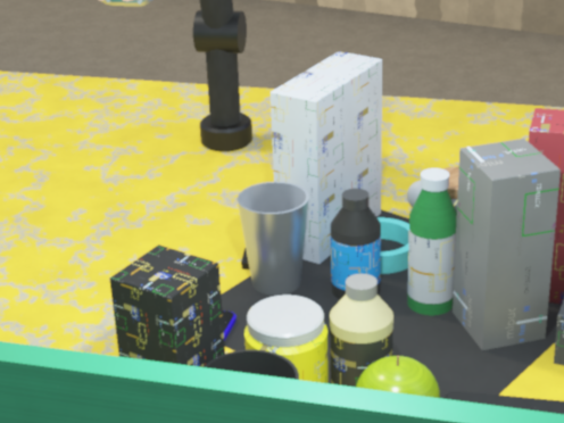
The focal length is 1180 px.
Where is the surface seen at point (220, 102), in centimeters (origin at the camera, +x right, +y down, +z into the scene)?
(-8.9, -15.5, 169.3)

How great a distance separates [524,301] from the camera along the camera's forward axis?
1226 millimetres

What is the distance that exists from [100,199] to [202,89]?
0.409 meters

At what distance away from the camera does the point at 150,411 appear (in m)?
0.715

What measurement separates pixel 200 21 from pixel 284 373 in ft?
2.307

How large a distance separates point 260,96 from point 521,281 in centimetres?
78.6

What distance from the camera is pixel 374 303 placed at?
113.0 cm

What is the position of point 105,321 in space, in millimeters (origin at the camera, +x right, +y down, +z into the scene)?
(-199, 123, 1317)

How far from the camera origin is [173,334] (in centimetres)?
102.7

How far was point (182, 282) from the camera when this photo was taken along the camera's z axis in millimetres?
1031

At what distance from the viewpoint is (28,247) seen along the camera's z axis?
147.7cm

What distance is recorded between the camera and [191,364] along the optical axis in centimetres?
106.1

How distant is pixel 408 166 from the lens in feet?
5.407

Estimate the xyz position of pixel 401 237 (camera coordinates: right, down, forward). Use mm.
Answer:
(147, 31, 1448)

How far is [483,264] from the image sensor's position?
120.0 cm
